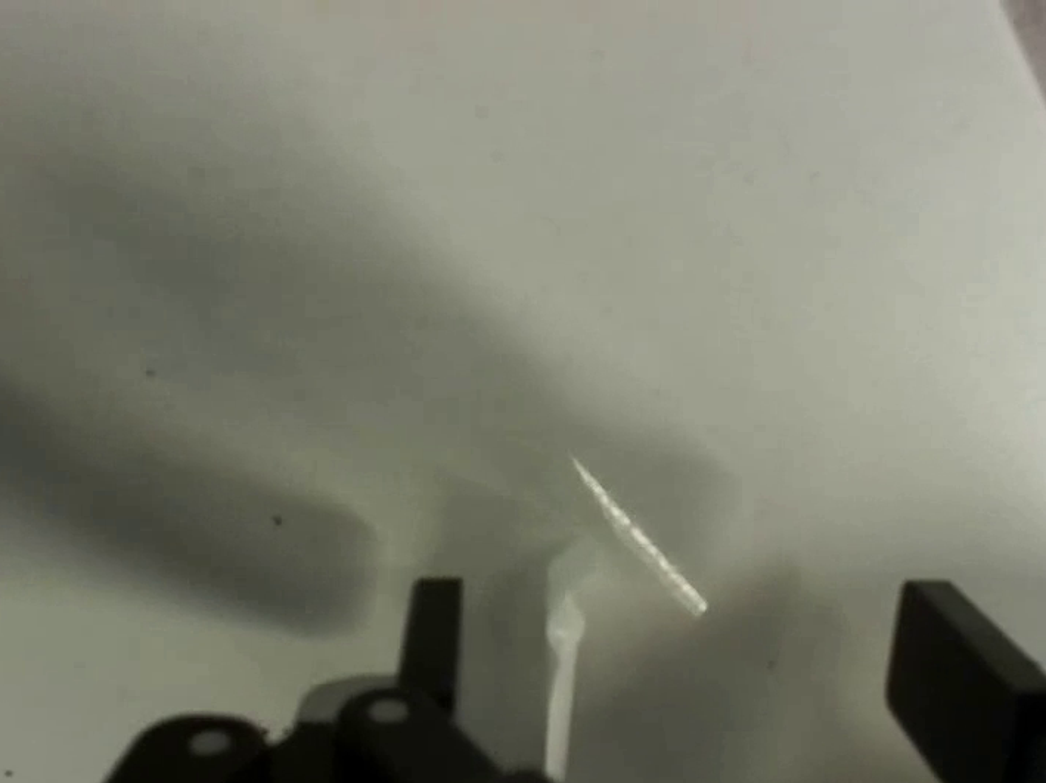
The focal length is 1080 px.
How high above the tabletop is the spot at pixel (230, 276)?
0.0 centimetres
